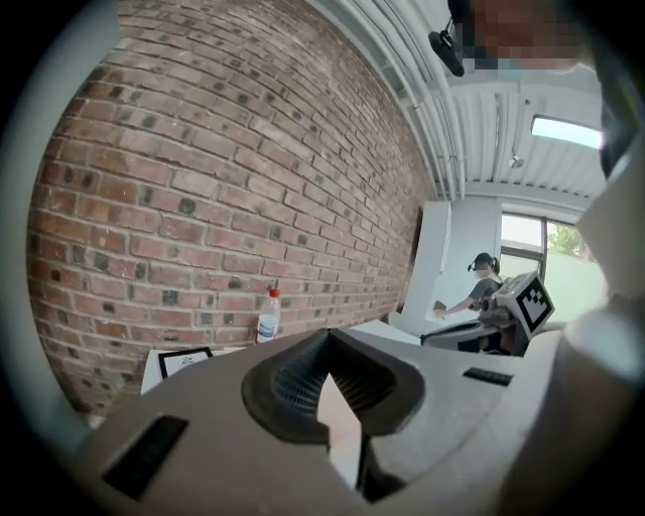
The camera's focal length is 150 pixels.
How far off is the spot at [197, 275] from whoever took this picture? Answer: About 326 mm
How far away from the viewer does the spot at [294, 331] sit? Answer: About 584 mm
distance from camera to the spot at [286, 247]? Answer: About 499 mm
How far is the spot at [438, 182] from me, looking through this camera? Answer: About 1841 mm
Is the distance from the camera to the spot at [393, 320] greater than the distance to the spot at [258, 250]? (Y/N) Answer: Y
